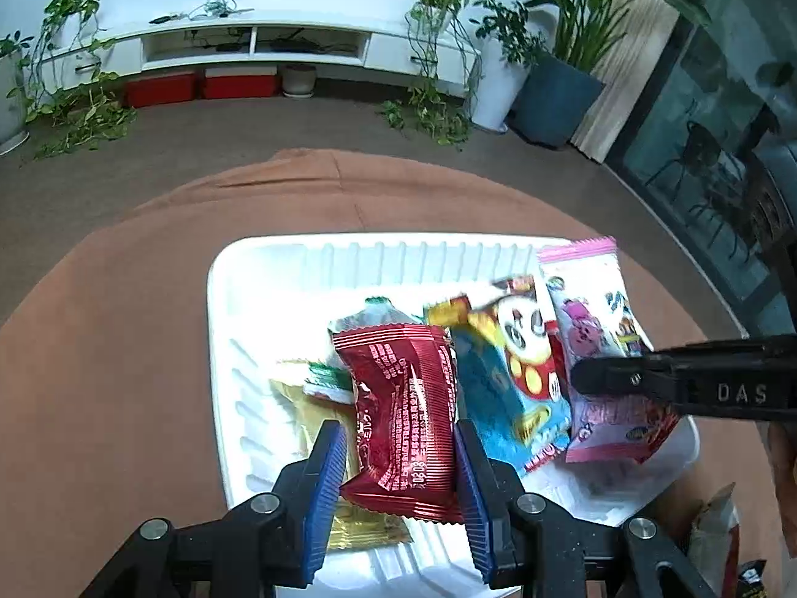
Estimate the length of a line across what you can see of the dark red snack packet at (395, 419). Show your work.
Physical span: about 3.7 cm
Edge pixels: (357, 422), (455, 416)
Span in the image = sqrt((455 - 357)^2 + (422 - 416)^2) = 98 px
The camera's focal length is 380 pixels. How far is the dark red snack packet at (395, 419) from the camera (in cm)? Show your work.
Distance from the camera = focal length * physical span / span in the image = 380 * 3.7 / 98 = 14.3 cm
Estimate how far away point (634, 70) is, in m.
1.49
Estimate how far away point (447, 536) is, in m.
0.17
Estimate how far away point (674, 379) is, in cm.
13.1
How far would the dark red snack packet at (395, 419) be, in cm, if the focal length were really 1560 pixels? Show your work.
Distance from the camera = focal length * physical span / span in the image = 1560 * 3.7 / 98 = 58.9 cm
